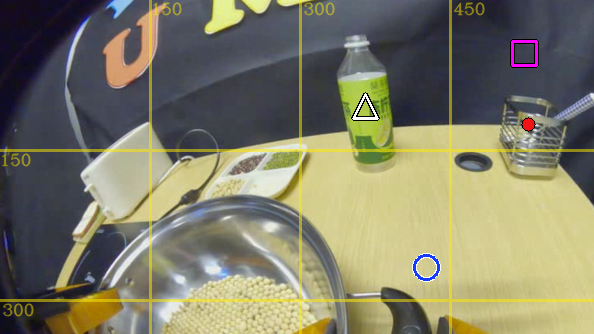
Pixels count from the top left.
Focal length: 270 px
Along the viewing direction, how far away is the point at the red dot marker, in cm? approximately 22.3 centimeters
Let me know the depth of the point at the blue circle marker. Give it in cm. approximately 18.9 centimeters
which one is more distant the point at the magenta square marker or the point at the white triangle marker the point at the magenta square marker
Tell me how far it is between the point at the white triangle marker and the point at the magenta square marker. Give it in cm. approximately 45.3 centimeters
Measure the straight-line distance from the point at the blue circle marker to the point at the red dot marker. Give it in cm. approximately 23.8 centimeters
